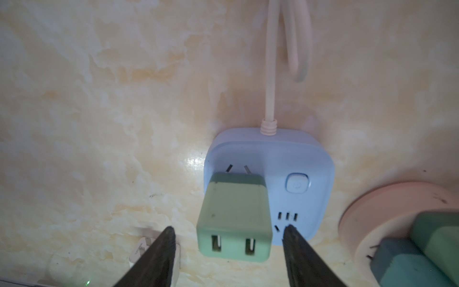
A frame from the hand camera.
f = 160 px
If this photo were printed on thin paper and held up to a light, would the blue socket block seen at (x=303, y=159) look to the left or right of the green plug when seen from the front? right
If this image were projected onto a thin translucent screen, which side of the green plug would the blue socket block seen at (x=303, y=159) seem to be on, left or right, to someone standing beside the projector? right
